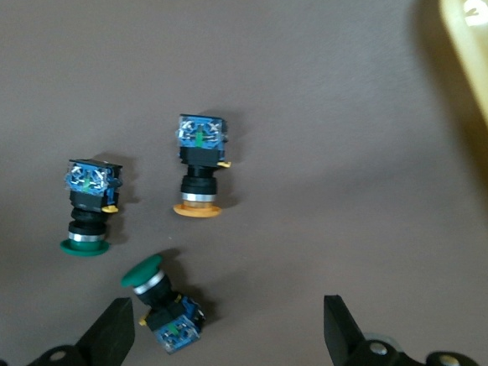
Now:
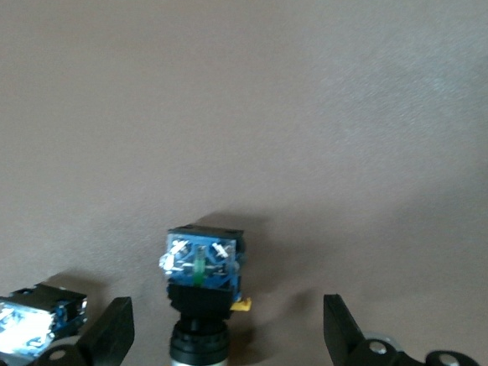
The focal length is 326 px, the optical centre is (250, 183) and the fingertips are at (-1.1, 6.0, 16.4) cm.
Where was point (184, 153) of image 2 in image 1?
[188, 70]
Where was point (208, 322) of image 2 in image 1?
[204, 171]
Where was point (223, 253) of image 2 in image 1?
[214, 128]
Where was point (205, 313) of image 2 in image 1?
[202, 164]
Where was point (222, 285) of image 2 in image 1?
[213, 147]
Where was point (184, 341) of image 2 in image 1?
[190, 180]
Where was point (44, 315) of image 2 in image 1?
[100, 170]
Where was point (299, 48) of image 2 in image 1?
out of view
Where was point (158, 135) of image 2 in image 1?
[170, 58]
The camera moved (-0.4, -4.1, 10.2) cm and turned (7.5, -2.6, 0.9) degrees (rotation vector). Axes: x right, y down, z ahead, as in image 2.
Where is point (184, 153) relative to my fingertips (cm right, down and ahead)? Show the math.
Match in image 1: (188, 70)
Lens distortion: small
Without the rotation = (188, 70) rotated by (-7.5, 2.6, -0.9) degrees = (204, 117)
Disparity in y = 117 − 153 = -36 px
Pixels from centre = 117 − 183 = -66 px
Depth = (focal length × move down − pixels from centre × move ahead) / disparity = (326 × (-4.1) − (-66) × 10.2) / (-36) = (-1336.6 − (-673.2)) / (-36) = -663.4 / (-36) = 18.4 cm
Right of the camera = (x − centre x) × depth / focal length = (184 − 250) × 18.4 / 326 = -3.7 cm
Down from the camera = (y − centre y) × depth / focal length = (153 − 183) × 18.4 / 326 = -1.7 cm
Offset = (right, down, depth) − fingertips = (-3.7, -1.7, 18.4) − (-1.1, 6.0, 16.4) = (-2.6, -7.7, 2.0) cm
Between the fingers? no
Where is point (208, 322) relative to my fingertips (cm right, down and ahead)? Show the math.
Match in image 1: (204, 171)
Lens distortion: small
Without the rotation = (204, 171) rotated by (-7.5, 2.6, -0.9) degrees = (219, 214)
Disparity in y = 214 − 322 = -108 px
Pixels from centre = 214 − 183 = 31 px
Depth = (focal length × move down − pixels from centre × move ahead) / disparity = (326 × (-4.1) − 31 × 10.2) / (-108) = (-1336.6 − 316.2) / (-108) = -1652.8 / (-108) = 15.3 cm
Right of the camera = (x − centre x) × depth / focal length = (208 − 250) × 15.3 / 326 = -2.0 cm
Down from the camera = (y − centre y) × depth / focal length = (322 − 183) × 15.3 / 326 = 6.5 cm
Offset = (right, down, depth) − fingertips = (-2.0, 6.5, 15.3) − (-1.1, 6.0, 16.4) = (-0.9, 0.5, -1.1) cm
Between the fingers? yes
